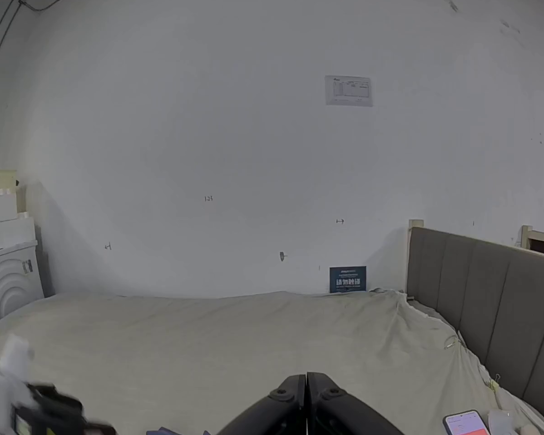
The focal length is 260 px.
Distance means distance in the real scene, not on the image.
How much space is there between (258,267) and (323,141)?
655mm

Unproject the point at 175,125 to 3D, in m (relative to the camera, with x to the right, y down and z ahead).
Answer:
(-0.490, -0.472, 1.215)

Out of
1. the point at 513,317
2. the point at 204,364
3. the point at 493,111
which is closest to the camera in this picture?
the point at 513,317

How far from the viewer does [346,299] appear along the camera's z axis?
100.4cm

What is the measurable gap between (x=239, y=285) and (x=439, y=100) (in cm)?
138.6

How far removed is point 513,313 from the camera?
0.351m

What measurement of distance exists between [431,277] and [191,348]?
2.759ft

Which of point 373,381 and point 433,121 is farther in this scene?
point 433,121

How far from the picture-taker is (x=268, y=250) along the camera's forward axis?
1.188m

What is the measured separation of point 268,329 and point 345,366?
315 millimetres

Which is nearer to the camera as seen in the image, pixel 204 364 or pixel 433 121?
pixel 204 364

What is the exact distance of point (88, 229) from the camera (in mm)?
1293

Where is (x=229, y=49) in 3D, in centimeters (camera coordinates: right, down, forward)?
(-24.2, -87.1, 117.3)

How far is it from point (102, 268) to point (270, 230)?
100.8 centimetres

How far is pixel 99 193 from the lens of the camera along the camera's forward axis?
1.276 metres

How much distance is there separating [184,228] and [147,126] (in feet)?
1.898

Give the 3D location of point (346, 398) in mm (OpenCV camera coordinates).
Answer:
(23, 60, 69)

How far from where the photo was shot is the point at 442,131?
107.5 cm

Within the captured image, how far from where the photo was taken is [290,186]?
116.9 cm

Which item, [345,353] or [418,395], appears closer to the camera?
[418,395]

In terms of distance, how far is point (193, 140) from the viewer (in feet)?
3.961

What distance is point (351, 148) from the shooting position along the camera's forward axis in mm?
1134

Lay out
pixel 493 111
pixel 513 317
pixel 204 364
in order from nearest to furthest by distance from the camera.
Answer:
pixel 513 317, pixel 204 364, pixel 493 111
